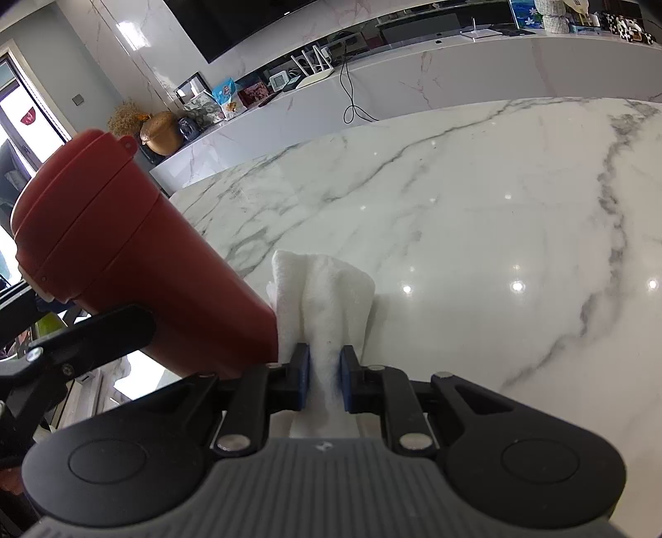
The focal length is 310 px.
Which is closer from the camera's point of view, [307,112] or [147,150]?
[307,112]

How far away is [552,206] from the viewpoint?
7.00 inches

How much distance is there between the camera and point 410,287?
19.7 centimetres

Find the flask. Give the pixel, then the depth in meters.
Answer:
(137, 257), 0.102 meters

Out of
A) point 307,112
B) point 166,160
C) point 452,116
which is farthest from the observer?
point 166,160

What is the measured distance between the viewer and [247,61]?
148.2 cm

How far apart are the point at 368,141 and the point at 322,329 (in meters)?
0.304

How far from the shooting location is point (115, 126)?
1.787 m

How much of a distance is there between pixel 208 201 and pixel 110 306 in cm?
43.4

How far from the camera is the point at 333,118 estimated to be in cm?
139.4

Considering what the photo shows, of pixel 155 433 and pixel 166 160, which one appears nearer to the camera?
pixel 155 433

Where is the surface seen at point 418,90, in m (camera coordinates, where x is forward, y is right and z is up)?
(1.142, 0.404, 0.834)

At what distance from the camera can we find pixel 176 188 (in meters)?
2.257

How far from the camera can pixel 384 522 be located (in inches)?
1.43

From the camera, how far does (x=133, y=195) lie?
99 mm

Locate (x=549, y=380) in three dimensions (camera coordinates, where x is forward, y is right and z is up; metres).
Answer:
(0.119, 0.111, -0.050)

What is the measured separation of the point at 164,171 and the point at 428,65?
6.738 ft

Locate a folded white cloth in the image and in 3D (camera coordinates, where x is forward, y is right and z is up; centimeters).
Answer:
(326, 285), at (14.2, 0.0, -0.3)

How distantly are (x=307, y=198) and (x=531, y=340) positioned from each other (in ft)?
0.864
